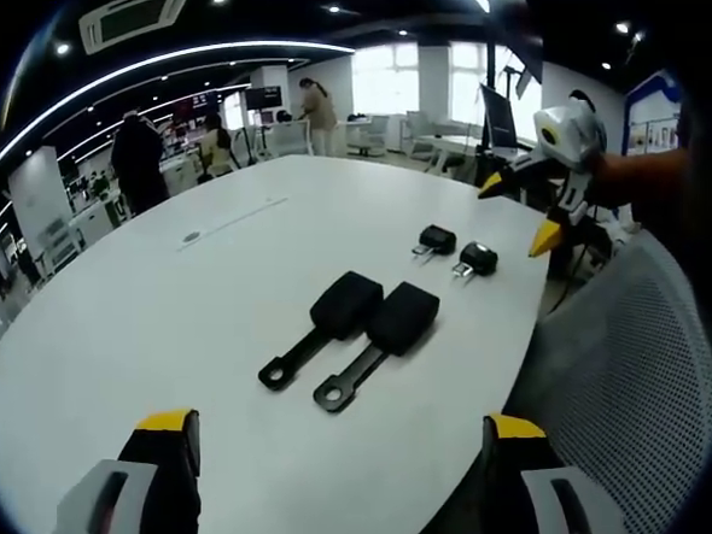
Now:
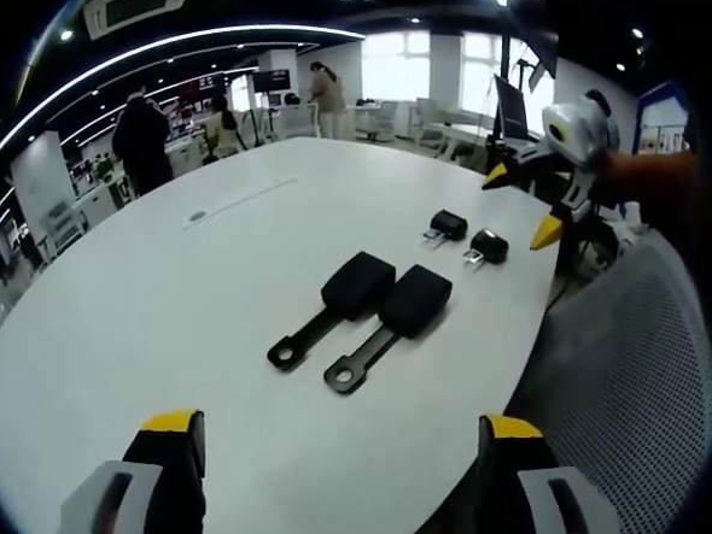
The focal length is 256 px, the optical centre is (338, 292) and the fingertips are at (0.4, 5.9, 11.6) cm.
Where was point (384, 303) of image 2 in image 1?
[372, 321]
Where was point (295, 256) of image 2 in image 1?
[286, 276]
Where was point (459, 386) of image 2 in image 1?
[449, 400]
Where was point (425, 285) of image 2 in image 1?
[413, 302]
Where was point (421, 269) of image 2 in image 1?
[409, 286]
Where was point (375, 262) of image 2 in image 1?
[363, 281]
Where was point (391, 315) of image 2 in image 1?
[379, 333]
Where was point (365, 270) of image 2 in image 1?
[352, 290]
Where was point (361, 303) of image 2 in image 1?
[349, 322]
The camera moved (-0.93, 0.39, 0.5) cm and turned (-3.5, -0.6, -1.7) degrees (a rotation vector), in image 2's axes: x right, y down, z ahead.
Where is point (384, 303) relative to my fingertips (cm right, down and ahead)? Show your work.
Same point in image 1: (372, 321)
Lens distortion: small
Without the rotation = (372, 321) rotated by (3.5, 0.6, 1.7) degrees = (374, 306)
Parallax in x = 374 - 384 = -10 px
Pixels from centre = 374 - 338 = 36 px
Depth = (focal length * move right - pixels from centre * move ahead) / parallax = (256 * (-0.93) - 36 * 0.5) / (-10) = (-238.08 - 18) / (-10) = -256.08 / (-10) = 25.6 cm
Right of the camera = (x - centre x) * depth / focal length = (384 - 338) * 25.6 / 256 = 4.6 cm
Down from the camera = (y - centre y) * depth / focal length = (303 - 292) * 25.6 / 256 = 1.1 cm
Offset = (right, down, depth) - fingertips = (4.6, 1.1, 25.6) - (0.4, 5.9, 11.6) = (4.2, -4.8, 14.0) cm
Between the fingers? no
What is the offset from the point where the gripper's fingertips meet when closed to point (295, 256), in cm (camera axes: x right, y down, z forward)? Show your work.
Same point in image 1: (286, 276)
Lens distortion: small
Without the rotation = (286, 276) rotated by (3.5, 0.6, 1.7) degrees = (289, 259)
Parallax in x = 289 - 295 = -6 px, too small to triangulate
Depth: about 33.4 cm
Right of the camera = (x - centre x) * depth / focal length = (295 - 338) * 33.4 / 256 = -5.6 cm
Down from the camera = (y - centre y) * depth / focal length = (256 - 292) * 33.4 / 256 = -4.7 cm
Offset = (right, down, depth) - fingertips = (-5.6, -4.7, 33.4) - (0.4, 5.9, 11.6) = (-6.0, -10.6, 21.8) cm
Between the fingers? no
